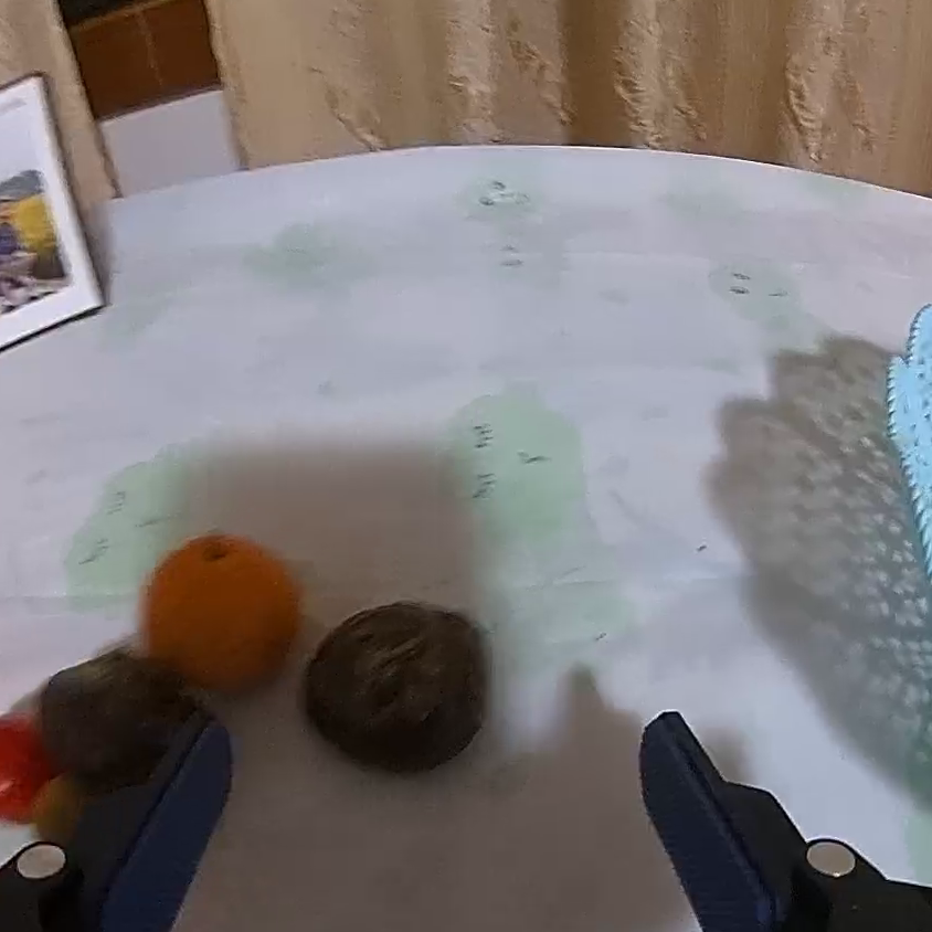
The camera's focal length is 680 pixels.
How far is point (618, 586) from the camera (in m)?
0.17
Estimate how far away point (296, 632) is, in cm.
15.8
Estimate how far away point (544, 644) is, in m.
0.16
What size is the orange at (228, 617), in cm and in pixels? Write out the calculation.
Actual span ≈ 3.8 cm
Edge pixels: (150, 576), (293, 651)
Apparent span = √((293 − 150)² + (651 − 576)²) = 161 px
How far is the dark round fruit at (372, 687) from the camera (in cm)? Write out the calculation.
Actual span ≈ 4.1 cm
Edge pixels: (302, 687), (489, 687)
Apparent span = 489 − 302 = 187 px
Distance = focal length × actual span / apparent span = 680 × 4.1 / 187 = 14.9 cm
